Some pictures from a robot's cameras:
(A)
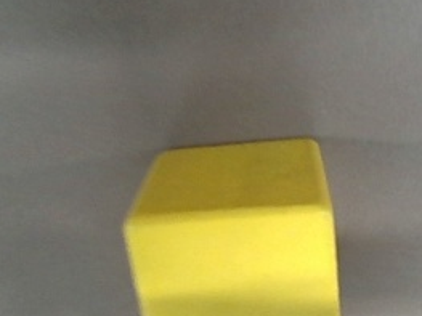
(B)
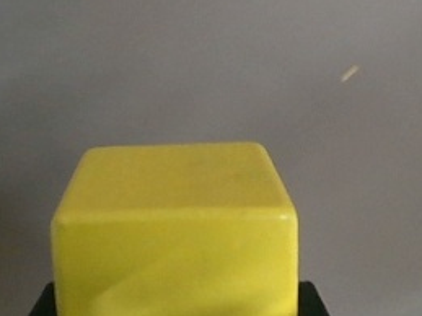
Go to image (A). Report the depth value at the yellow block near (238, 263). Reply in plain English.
The distance from the camera to the yellow block near (238, 263) is 6.2 in.

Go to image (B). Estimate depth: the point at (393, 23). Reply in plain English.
From the lens, the point at (393, 23) is about 14.7 in away.

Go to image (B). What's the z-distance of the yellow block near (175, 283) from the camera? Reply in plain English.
From the lens, the yellow block near (175, 283) is about 4.9 in away.

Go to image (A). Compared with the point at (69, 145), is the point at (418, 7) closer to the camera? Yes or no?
Yes

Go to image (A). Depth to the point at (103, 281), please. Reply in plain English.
Seen from the camera, the point at (103, 281) lies at a depth of 8.5 in.

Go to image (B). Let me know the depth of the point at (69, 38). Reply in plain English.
Measured from the camera, the point at (69, 38) is 14.4 in away.

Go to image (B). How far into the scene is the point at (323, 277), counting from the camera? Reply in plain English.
The point at (323, 277) has a depth from the camera of 18.6 in.

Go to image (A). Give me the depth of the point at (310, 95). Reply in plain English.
The point at (310, 95) has a depth from the camera of 7.3 in.

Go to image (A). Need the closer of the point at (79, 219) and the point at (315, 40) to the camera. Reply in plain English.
From the camera's viewpoint, the closer of the point at (79, 219) and the point at (315, 40) is the point at (315, 40).

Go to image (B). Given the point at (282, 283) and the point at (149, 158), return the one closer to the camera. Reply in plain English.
Of the point at (282, 283) and the point at (149, 158), the shallower in depth is the point at (282, 283).

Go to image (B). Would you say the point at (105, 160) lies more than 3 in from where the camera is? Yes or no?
Yes

